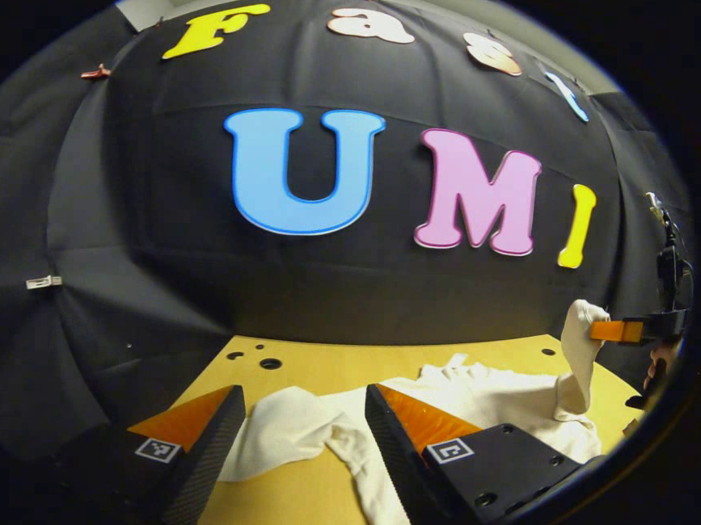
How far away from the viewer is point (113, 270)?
42.2 centimetres

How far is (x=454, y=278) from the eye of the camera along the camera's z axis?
1.995 feet

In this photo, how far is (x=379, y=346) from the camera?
2.226ft

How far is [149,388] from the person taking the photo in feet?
1.435

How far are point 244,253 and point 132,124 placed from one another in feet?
1.657

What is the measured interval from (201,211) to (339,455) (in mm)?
583

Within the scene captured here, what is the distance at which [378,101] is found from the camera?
1.528 ft

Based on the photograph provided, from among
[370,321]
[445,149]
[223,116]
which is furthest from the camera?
[370,321]

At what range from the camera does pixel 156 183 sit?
1.455 ft

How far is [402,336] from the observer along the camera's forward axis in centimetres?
65.8

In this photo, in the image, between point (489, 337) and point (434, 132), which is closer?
point (434, 132)

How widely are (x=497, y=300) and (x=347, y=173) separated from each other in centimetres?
55.4

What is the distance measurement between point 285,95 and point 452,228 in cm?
49.1

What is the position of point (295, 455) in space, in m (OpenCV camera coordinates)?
(-0.061, 0.302, 0.258)

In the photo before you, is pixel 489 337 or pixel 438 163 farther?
pixel 489 337

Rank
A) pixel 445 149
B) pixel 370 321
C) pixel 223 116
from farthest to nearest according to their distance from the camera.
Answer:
1. pixel 370 321
2. pixel 445 149
3. pixel 223 116

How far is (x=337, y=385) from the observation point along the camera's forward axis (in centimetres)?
48.8

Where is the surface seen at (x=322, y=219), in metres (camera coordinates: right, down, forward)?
(-0.055, -0.100, 0.515)

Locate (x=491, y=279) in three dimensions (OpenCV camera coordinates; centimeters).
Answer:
(38.0, 4.4, 62.2)

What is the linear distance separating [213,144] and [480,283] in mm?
736

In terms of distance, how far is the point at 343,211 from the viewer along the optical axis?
1.695 feet

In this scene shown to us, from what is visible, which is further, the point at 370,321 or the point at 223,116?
the point at 370,321

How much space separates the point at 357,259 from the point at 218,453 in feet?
1.669
